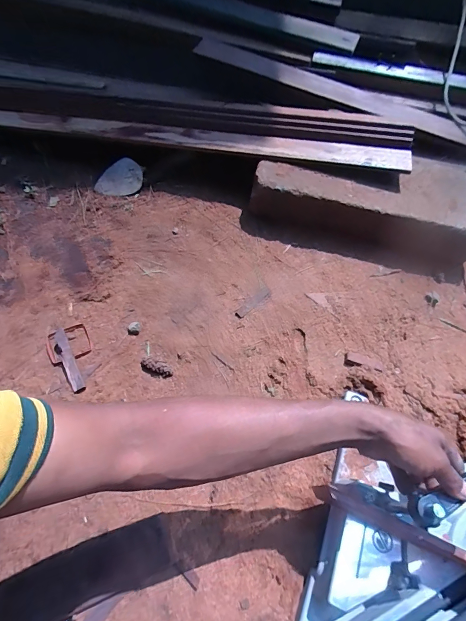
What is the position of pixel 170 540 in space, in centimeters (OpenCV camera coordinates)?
(-8.9, 33.0, 48.0)

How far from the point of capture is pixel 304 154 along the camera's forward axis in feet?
2.365

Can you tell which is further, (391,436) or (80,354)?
(80,354)

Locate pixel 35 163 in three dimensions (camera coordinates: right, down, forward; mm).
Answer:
(-456, -339, 771)

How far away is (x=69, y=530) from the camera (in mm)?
481

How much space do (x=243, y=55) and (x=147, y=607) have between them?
3.425ft

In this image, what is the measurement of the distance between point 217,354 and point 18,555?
0.404 metres

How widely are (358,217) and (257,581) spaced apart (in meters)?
0.661

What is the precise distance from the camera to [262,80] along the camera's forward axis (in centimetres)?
72.0

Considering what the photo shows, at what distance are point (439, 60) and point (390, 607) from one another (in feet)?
3.915

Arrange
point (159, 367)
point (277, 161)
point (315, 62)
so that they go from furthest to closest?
point (315, 62) → point (277, 161) → point (159, 367)

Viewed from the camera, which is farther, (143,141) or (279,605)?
(143,141)

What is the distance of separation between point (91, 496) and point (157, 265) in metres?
0.433

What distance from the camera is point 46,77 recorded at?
0.785 metres

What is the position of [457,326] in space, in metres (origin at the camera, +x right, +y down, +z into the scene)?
(0.451, 0.033, 0.673)

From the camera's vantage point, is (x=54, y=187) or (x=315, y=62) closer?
(x=54, y=187)

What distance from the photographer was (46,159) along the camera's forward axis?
74.3 cm

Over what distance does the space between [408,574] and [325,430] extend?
0.264 metres

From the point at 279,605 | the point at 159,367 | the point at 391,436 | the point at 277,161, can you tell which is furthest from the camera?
the point at 277,161

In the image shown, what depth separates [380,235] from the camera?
71.3cm

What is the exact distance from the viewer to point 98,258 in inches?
27.39

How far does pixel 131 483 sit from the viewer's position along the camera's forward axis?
0.299 m

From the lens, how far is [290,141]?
73.7cm
